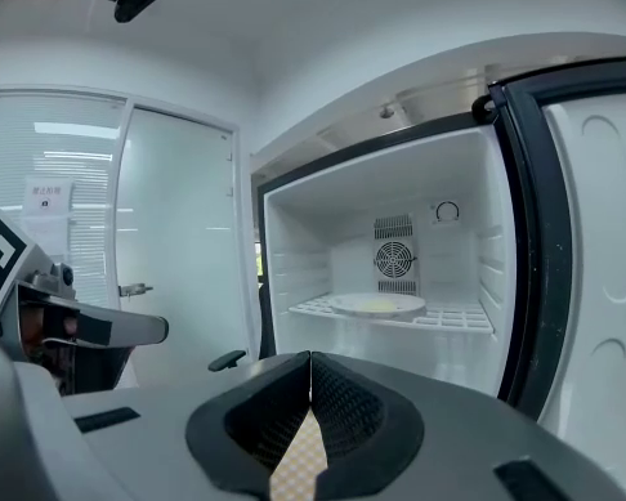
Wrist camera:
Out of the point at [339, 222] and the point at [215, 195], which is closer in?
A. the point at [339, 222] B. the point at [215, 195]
A. the point at [339, 222]
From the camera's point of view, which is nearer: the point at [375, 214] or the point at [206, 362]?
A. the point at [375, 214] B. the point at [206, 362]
A. the point at [375, 214]
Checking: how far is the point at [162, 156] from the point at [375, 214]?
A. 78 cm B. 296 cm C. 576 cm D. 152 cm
D. 152 cm
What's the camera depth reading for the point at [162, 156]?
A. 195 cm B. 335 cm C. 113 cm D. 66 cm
C. 113 cm
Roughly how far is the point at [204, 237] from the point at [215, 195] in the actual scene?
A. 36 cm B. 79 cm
A. 36 cm
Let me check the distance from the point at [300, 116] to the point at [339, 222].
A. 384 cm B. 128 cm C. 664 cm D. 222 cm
B. 128 cm
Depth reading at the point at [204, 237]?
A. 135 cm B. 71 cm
A. 135 cm
